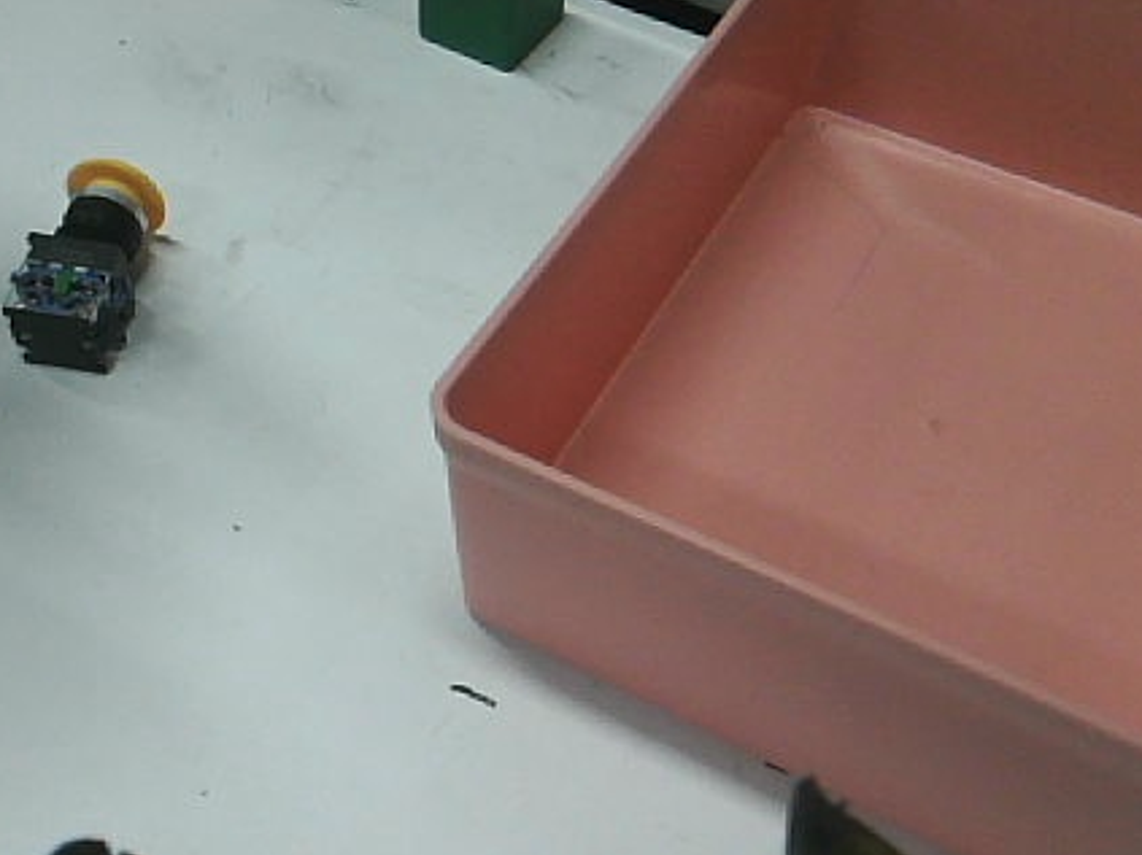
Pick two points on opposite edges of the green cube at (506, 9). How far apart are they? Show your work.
True span ≈ 6.2 cm
Opposite edges: (422, 9), (562, 9)
Span in pixels = 562 - 422 = 140 px
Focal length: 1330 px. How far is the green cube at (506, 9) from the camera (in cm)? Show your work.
Depth = focal length · true span / span in pixels = 1330 · 6.2 / 140 = 58.9 cm
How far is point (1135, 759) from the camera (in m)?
0.300
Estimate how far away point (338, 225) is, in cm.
53.5
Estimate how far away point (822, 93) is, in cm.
56.0
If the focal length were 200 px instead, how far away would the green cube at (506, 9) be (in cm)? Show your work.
Depth = focal length · true span / span in pixels = 200 · 6.2 / 140 = 8.9 cm
